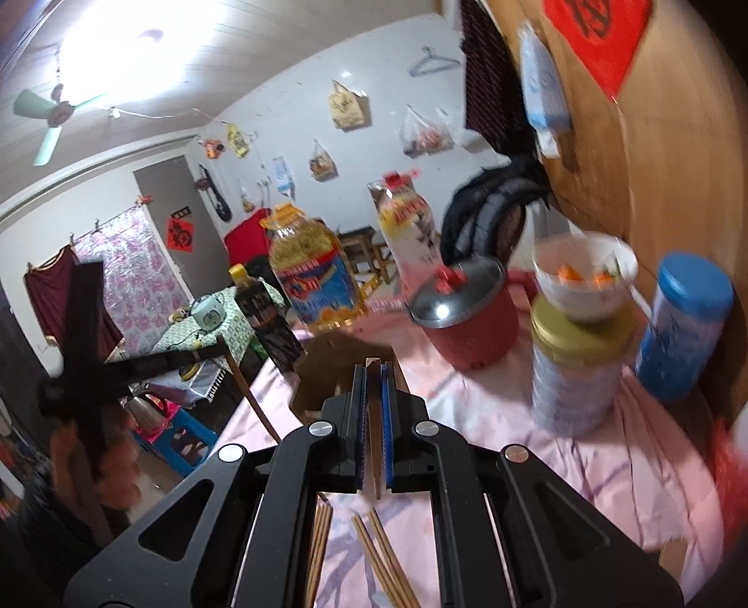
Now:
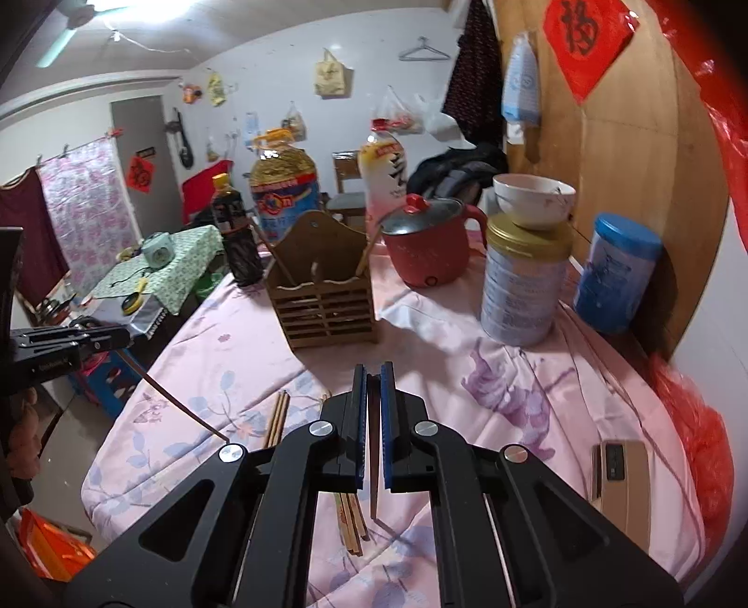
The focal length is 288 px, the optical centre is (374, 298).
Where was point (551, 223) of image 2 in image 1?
[608, 314]
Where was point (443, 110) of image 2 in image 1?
[466, 126]
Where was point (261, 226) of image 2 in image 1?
[294, 307]
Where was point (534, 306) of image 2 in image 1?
[588, 404]
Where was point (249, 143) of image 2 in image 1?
[283, 188]
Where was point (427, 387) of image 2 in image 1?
hidden
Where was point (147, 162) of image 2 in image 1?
[185, 221]
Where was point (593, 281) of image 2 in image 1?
[657, 349]
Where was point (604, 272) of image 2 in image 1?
[669, 341]
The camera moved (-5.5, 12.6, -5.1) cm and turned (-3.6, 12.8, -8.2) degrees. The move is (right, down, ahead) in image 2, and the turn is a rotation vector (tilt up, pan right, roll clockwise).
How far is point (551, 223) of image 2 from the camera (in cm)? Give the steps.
Same point in image 1: (608, 314)
Lens distortion: too large to triangulate
Estimated depth: about 31.3 cm
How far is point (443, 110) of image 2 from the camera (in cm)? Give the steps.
Same point in image 1: (466, 126)
Lens distortion: too large to triangulate
Estimated depth: about 112.5 cm
